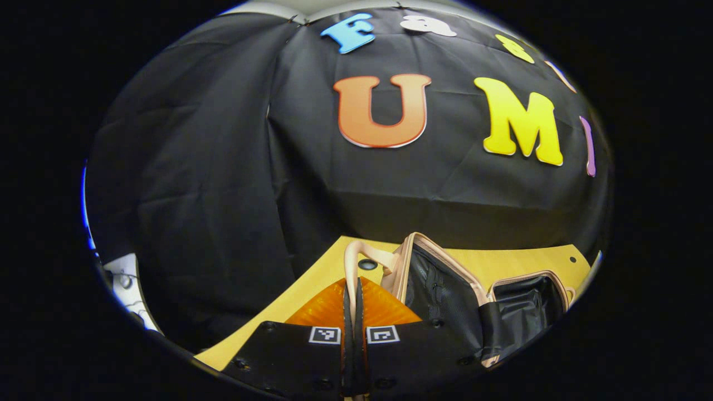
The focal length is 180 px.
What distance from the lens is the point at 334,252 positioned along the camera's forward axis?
448 millimetres

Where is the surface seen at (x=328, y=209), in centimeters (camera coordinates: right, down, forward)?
(-8.7, 2.3, 55.9)

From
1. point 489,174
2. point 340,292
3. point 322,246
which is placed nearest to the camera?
point 340,292

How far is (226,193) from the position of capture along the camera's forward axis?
43.7 cm

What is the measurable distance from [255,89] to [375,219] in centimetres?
65.9

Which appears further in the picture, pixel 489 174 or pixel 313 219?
pixel 313 219

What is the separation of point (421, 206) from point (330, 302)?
16.36 inches

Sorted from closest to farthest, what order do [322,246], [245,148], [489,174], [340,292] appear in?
[340,292]
[489,174]
[245,148]
[322,246]

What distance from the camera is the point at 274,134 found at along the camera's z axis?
0.52 meters

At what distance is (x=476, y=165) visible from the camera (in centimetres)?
37.7

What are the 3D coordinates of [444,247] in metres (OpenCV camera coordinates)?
(0.269, 0.153, 0.470)

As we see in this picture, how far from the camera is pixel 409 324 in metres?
0.06

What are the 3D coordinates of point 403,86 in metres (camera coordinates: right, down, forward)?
(0.136, -0.377, 0.384)

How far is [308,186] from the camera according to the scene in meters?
0.55

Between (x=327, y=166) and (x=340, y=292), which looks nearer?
(x=340, y=292)

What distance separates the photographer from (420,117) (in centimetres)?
39.6

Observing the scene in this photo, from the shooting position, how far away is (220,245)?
0.43m

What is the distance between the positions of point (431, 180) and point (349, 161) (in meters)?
0.23

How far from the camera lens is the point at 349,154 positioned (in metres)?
0.48

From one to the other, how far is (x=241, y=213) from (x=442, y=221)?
604 millimetres

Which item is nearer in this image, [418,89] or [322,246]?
[418,89]

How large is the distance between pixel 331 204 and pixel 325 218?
6.7 centimetres

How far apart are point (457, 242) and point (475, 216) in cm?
10.5
